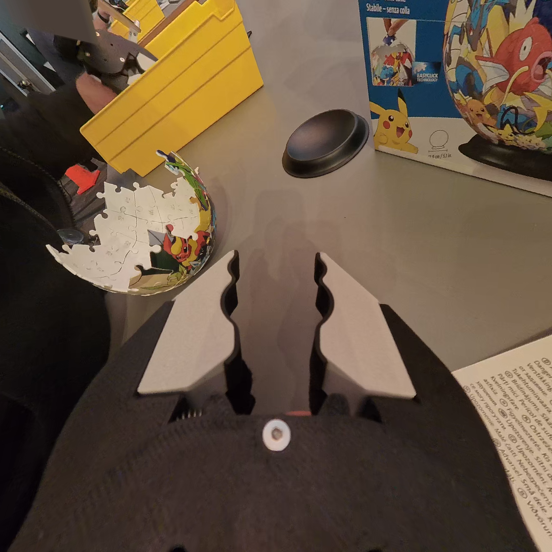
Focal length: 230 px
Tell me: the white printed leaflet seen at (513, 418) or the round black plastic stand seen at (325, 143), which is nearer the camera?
the white printed leaflet
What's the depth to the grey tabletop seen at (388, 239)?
168 millimeters
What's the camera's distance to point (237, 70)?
352 millimeters
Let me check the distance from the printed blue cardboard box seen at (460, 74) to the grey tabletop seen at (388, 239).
94 millimeters
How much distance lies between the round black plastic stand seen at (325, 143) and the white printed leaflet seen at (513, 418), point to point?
237 millimeters
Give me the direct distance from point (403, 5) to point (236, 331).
182 millimeters
